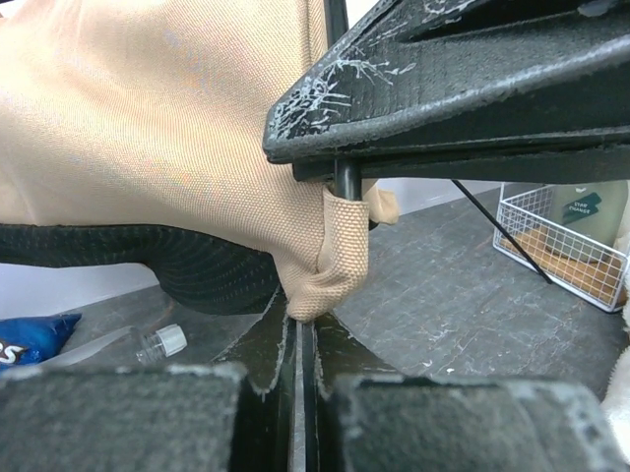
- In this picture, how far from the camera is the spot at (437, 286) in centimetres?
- 61.1 centimetres.
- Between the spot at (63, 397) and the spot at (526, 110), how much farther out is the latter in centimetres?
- 4.1 centimetres.
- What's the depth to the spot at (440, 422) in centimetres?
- 3.1 centimetres.
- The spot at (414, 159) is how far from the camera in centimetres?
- 9.4 centimetres.
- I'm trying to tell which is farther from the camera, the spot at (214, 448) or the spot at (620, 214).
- The spot at (620, 214).
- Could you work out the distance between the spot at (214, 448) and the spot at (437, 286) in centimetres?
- 61.2 centimetres.
